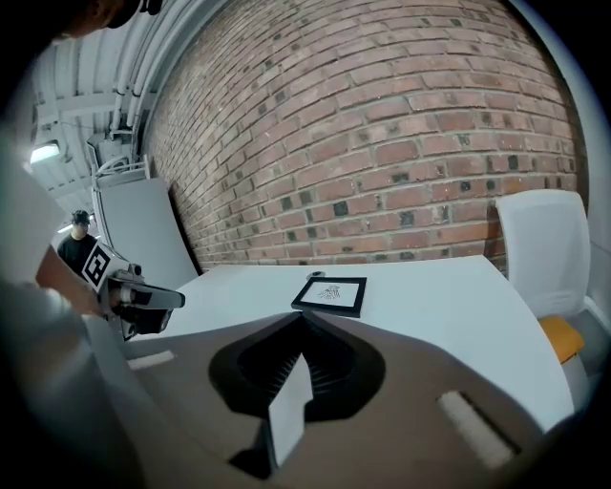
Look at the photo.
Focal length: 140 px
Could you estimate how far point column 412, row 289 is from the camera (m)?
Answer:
0.252 meters
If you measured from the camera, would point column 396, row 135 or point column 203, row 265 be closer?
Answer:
Point column 396, row 135
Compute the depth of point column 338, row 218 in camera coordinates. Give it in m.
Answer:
0.424 meters
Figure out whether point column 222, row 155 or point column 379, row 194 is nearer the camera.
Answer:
Point column 379, row 194
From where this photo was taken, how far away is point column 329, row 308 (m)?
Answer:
0.270 meters
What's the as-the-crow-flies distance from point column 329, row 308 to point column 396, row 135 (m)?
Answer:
0.434 meters
